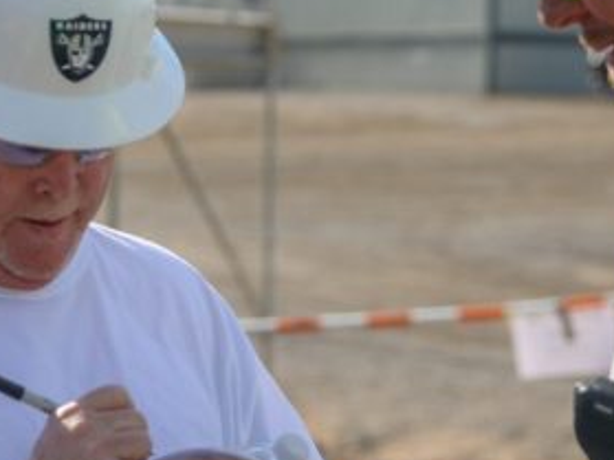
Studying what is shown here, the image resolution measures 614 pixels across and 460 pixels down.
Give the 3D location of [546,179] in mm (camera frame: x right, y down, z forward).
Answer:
(2938, -619, 27979)

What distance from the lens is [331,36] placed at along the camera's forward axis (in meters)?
43.8

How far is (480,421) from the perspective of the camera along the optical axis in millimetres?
13997

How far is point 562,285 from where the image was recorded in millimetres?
19960

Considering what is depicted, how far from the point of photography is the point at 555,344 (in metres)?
11.6

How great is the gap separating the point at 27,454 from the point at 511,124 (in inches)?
1291

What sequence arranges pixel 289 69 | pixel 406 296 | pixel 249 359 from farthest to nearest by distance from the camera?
1. pixel 289 69
2. pixel 406 296
3. pixel 249 359

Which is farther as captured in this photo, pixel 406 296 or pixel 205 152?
pixel 205 152

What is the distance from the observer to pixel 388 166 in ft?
99.0

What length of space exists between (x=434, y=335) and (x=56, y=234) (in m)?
15.2

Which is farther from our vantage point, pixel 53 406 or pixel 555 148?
pixel 555 148

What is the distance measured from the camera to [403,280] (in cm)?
2084

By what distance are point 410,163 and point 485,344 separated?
13.1 metres

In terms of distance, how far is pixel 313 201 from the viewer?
26.7 m

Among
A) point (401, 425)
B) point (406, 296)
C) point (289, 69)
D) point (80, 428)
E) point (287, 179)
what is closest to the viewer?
point (80, 428)

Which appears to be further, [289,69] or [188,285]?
[289,69]

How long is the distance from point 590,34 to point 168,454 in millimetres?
733

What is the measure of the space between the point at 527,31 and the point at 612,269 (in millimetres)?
20520

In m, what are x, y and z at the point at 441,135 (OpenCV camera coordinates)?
(2.01, -1.42, 34.19)

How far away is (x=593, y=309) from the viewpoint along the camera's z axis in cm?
1173

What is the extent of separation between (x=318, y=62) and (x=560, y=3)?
4121 centimetres

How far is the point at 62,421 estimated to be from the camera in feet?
8.95

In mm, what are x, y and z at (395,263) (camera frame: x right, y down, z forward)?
(848, 320, 21916)
